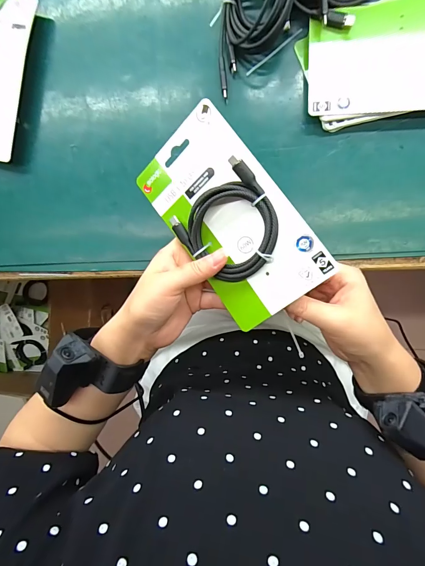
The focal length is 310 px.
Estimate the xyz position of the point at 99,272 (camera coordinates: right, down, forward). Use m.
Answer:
(-0.131, -0.012, 0.352)

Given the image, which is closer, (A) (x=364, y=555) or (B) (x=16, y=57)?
(A) (x=364, y=555)

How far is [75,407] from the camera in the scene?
28.6 cm

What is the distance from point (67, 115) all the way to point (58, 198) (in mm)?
93

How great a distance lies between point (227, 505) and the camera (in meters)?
0.197

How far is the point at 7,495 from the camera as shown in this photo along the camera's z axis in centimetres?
24.4

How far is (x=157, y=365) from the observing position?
1.511ft

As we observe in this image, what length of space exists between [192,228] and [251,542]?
224 millimetres

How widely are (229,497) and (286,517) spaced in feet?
0.121

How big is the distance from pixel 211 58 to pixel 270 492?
0.396m

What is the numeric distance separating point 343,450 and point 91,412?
228mm

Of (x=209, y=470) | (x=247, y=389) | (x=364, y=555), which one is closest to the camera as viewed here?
(x=364, y=555)

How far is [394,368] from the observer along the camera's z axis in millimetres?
267

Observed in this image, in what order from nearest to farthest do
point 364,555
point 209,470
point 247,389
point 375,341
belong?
1. point 364,555
2. point 209,470
3. point 375,341
4. point 247,389

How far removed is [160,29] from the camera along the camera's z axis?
33.2cm

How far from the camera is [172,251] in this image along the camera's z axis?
11.20 inches

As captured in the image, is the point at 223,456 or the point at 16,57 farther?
the point at 16,57

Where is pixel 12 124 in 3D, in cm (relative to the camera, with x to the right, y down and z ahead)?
(-22.8, -18.1, 34.9)

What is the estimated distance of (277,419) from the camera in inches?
10.30

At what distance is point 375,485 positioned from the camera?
8.56 inches

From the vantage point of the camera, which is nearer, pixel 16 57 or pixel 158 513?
pixel 158 513

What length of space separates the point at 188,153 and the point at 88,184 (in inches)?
5.59

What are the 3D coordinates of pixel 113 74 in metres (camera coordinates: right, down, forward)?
(-0.111, -0.232, 0.341)
